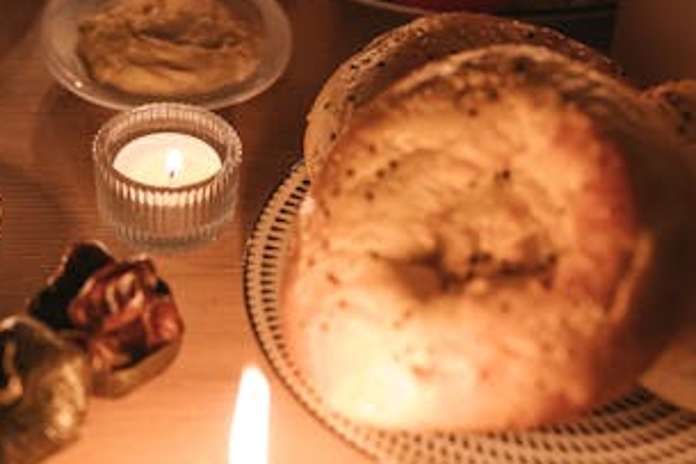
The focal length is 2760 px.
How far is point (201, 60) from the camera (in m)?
1.166
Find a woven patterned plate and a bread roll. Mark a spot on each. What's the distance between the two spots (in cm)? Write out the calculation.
Woven patterned plate: at (541, 458), depth ≈ 100.6 cm
Bread roll: at (491, 248), depth ≈ 101.1 cm
Difference across the image ≈ 7.8 cm
Depth difference = 101.1 - 100.6 = 0.5 cm
Distance = sqrt(difference across the image^2 + depth difference^2) = sqrt(7.8^2 + 0.5^2) = 7.8 cm
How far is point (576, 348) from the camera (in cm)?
98.6
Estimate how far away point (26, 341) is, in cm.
101.3
